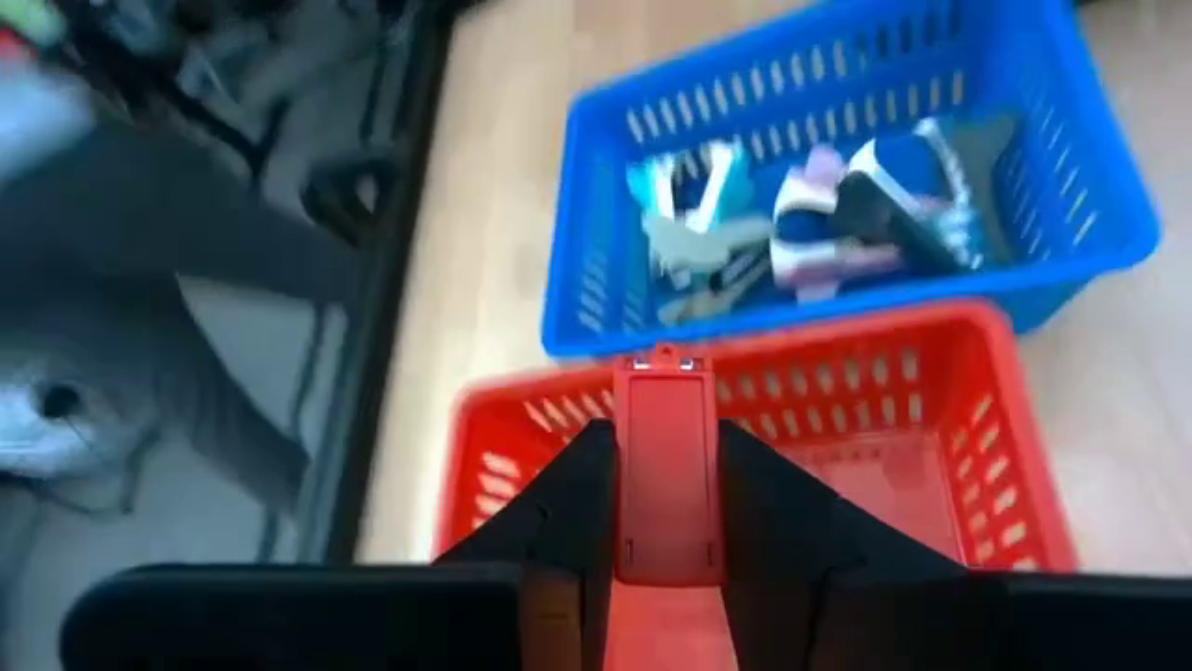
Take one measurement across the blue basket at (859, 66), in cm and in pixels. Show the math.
Real span ≈ 15.7 cm
Opposite edges: (562, 186), (1129, 154)
Span in the image = √((1129 - 562)² + (186 - 154)²) = 568 px
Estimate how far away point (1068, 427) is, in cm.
16.5
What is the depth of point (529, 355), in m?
0.268
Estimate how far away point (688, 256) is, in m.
0.194
